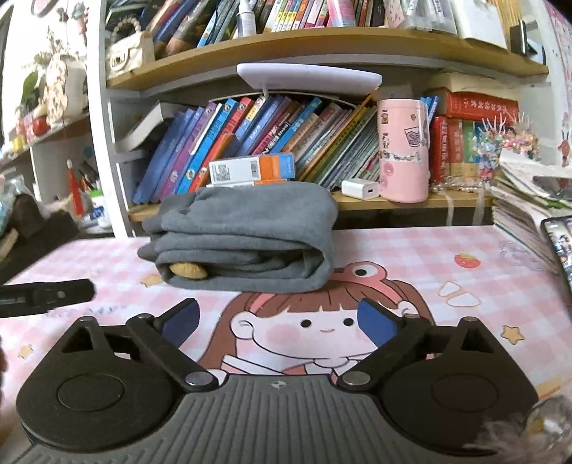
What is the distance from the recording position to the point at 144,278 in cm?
32.9

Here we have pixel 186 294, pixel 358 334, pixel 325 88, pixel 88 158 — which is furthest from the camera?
pixel 88 158

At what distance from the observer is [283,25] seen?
0.378m

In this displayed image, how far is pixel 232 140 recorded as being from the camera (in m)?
0.478

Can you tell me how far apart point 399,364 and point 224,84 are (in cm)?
58.9

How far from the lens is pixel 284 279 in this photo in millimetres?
276

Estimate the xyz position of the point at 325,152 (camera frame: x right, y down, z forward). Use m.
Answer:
(0.088, -0.152, 0.453)

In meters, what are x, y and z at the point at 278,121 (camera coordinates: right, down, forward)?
(0.004, -0.208, 0.450)

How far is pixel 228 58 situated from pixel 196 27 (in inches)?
4.60

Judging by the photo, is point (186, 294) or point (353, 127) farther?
point (353, 127)

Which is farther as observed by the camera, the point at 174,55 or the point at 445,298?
the point at 174,55

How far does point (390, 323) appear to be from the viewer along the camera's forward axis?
0.095 metres

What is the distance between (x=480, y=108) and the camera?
37.5 centimetres

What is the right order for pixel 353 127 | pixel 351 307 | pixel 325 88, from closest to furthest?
1. pixel 351 307
2. pixel 325 88
3. pixel 353 127

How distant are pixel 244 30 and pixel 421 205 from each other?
43.2cm

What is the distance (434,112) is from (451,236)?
23.7 cm

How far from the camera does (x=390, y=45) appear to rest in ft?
1.129

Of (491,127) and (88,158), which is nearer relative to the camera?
(491,127)

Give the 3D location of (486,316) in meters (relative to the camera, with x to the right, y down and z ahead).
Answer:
(0.196, 0.073, 0.184)

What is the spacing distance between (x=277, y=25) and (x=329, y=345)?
51.5 centimetres

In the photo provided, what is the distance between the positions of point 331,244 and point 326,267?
0.022m

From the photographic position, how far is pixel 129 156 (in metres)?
0.495

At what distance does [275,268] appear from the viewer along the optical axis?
0.936 ft
